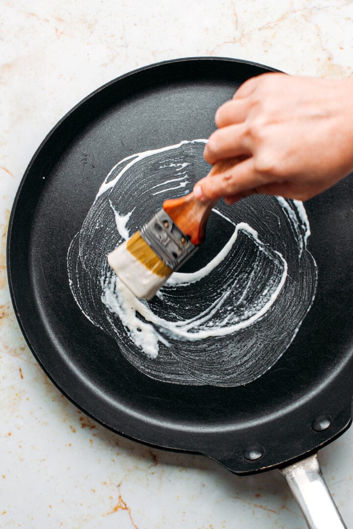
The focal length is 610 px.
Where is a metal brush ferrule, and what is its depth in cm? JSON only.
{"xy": [167, 240], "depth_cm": 42.6}
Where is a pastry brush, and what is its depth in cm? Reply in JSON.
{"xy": [164, 241], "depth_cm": 42.6}
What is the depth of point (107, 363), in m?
0.482
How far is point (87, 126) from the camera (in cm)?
49.9
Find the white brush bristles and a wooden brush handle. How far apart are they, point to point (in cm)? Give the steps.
White brush bristles: pixel (135, 273), depth ≈ 43.5 cm
Wooden brush handle: pixel (195, 208), depth ≈ 42.3 cm
Gap in the image plane ≈ 6.2 cm
Depth gap = 43.5 - 42.3 = 1.2 cm
Distance = √(gap in the image plane² + depth gap²) = √(6.2² + 1.2²) = 6.3 cm
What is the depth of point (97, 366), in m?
0.483
